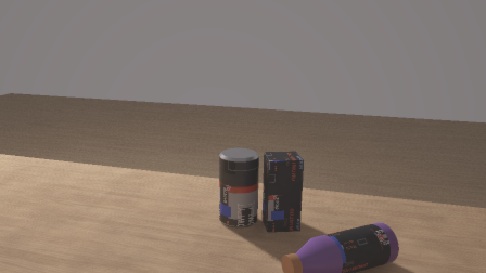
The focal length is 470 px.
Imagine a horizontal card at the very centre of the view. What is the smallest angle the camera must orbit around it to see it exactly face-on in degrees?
75°
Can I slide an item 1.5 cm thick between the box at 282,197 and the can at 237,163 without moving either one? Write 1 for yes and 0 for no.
0
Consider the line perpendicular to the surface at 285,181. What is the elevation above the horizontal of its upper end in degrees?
0°
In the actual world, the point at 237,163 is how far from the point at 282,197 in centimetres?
9.2 cm
